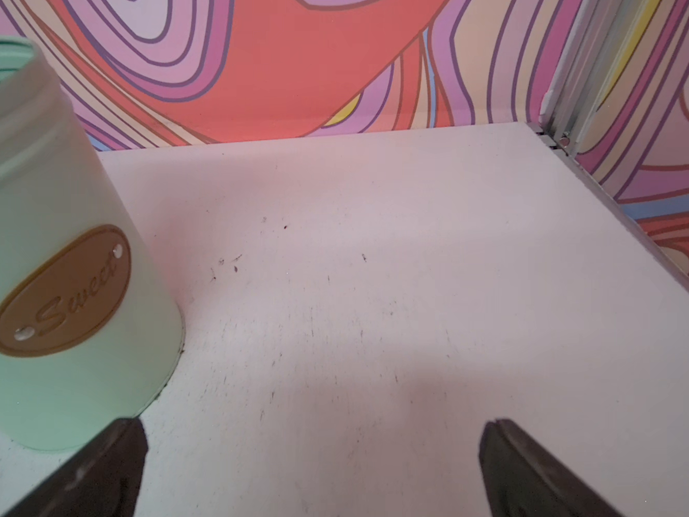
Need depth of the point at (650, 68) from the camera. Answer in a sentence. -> The z-distance from the camera to the point at (650, 68) is 31.8 cm.
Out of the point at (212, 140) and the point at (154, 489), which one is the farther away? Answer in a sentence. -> Of the point at (212, 140) and the point at (154, 489), the more distant from the viewpoint is the point at (212, 140).
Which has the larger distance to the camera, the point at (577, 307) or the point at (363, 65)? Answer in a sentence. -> Of the pair the point at (577, 307) and the point at (363, 65), the one farther out is the point at (363, 65).
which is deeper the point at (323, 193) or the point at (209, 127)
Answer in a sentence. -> Between the point at (209, 127) and the point at (323, 193), the one that lies farther from the camera is the point at (209, 127).
